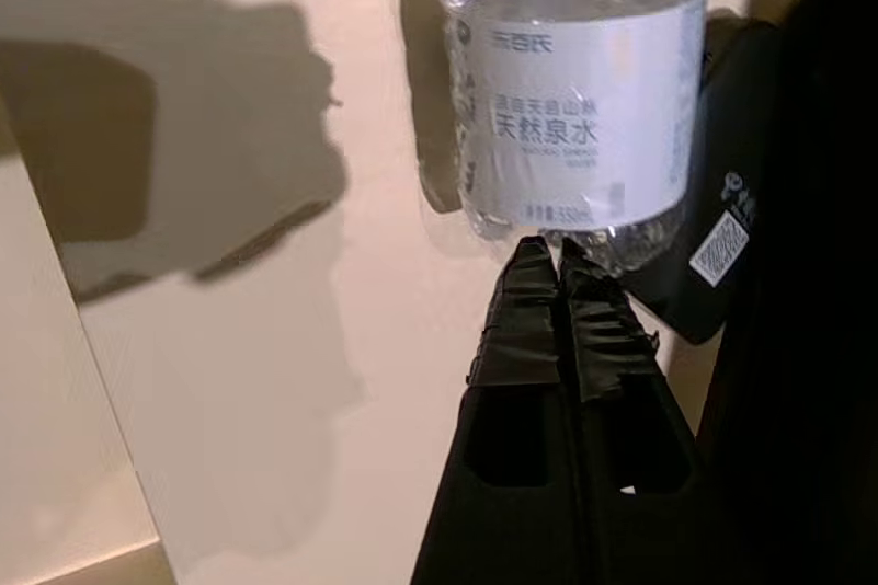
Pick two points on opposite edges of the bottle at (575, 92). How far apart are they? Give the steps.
Actual span ≈ 6.5 cm
Opposite edges: (453, 92), (696, 92)
Apparent span = 696 − 453 = 243 px
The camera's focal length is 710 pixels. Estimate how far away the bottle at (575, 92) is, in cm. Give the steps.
Distance from the camera = focal length × actual span ÷ apparent span = 710 × 6.5 ÷ 243 = 19.0 cm
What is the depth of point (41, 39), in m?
0.157
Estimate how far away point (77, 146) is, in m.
0.172
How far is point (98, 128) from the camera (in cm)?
17.2
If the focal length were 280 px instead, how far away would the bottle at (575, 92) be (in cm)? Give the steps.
Distance from the camera = focal length × actual span ÷ apparent span = 280 × 6.5 ÷ 243 = 7.5 cm
